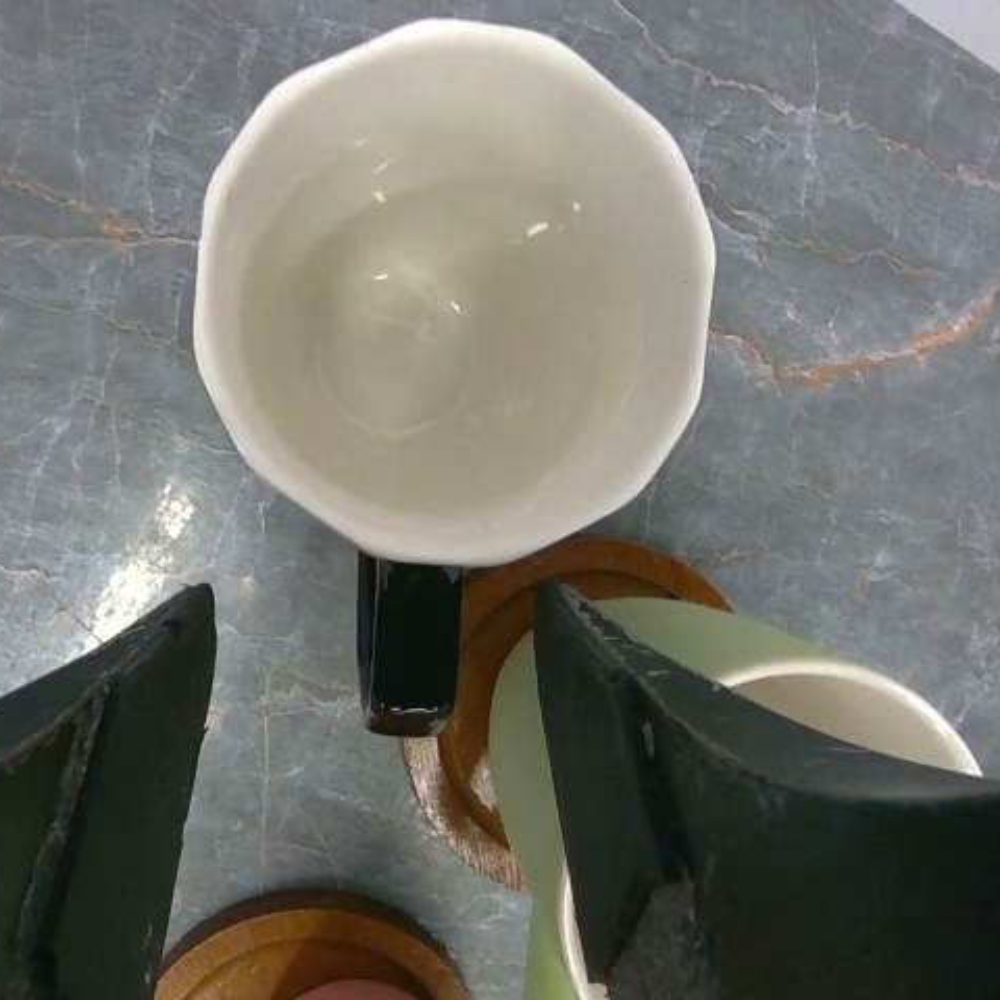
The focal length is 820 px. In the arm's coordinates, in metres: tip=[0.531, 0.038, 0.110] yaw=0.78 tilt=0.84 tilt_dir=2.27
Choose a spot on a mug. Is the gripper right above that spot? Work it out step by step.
Mug: at (457, 276)
Going straight down, the gripper lands at: (372, 610)
Error right in the picture ~ 0.030 m
Error up in the picture ~ 0.080 m
Picture right, in the arm's axes = (cos(yaw), sin(yaw)) = (cos(0.78), sin(0.78)) = (0.711, 0.703)
Picture up, in the arm's axes = (-sin(yaw), cos(yaw)) = (-0.703, 0.711)
Move = error right * picture right + error up * picture up = 0.030 * (0.711, 0.703) + 0.080 * (-0.703, 0.711) = (-0.035, 0.078) m
Goal = tip + move = (0.531, 0.038) + (-0.035, 0.078) = (0.496, 0.116) m
Length of the move = sqrt((-0.035)**2 + 0.078**2) = 0.085 m
Lined up (within 0.02 m)? 0.085 >= 0.02, so no
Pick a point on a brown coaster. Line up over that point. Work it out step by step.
Brown coaster: at (276, 946)
Going straight down, the gripper lands at: (372, 610)
Error right in the picture ~ -0.021 m
Error up in the picture ~ -0.113 m
Picture right, in the arm's axes = (cos(yaw), sin(yaw)) = (cos(0.78), sin(0.78)) = (0.711, 0.703)
Picture up, in the arm's axes = (-sin(yaw), cos(yaw)) = (-0.703, 0.711)
Move = error right * picture right + error up * picture up = -0.021 * (0.711, 0.703) + (-0.113) * (-0.703, 0.711) = (0.065, -0.095) m
Goal = tip + move = (0.531, 0.038) + (0.065, -0.095) = (0.596, -0.057) m
Length of the move = sqrt(0.065**2 + (-0.095)**2) = 0.115 m
Lined up to begin with (within 0.02 m)? 0.115 >= 0.02, so no
